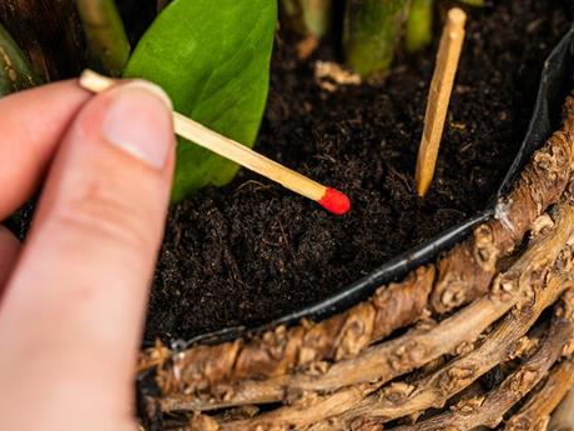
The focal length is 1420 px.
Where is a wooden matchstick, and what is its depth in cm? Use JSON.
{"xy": [240, 153], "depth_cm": 21.6}
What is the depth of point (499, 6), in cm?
29.1
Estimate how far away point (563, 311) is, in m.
0.252
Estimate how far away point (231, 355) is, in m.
0.208
